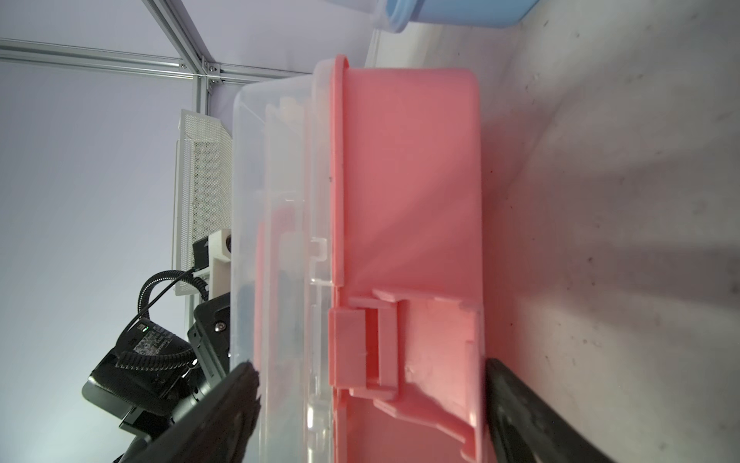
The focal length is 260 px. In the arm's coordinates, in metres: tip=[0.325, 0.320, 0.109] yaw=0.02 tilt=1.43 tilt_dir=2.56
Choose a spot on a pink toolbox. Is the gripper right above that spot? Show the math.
Pink toolbox: pixel (358, 256)
Spot straight below the gripper: (584, 362)
Gap right in the image ~ 0.008 m, after correcting for the viewing angle (in raw pixels, the point is left of the landing spot)
Gap up in the image ~ 0.040 m
Image right, in the arm's axes = (cos(yaw), sin(yaw)) = (cos(0.02), sin(0.02)) = (1.000, 0.020)
Image up, in the arm's axes = (-sin(yaw), cos(yaw)) = (-0.020, 1.000)
Move = gap right * image right + gap up * image up = 0.008 * (1.000, 0.020) + 0.040 * (-0.020, 1.000) = (0.007, 0.040) m
New position = tip + move = (0.325, 0.320) + (0.007, 0.040) = (0.332, 0.360) m
Distance to move = sqrt(0.007**2 + 0.040**2) = 0.041 m
Lined up (within 0.02 m)? 0.041 >= 0.02, so no
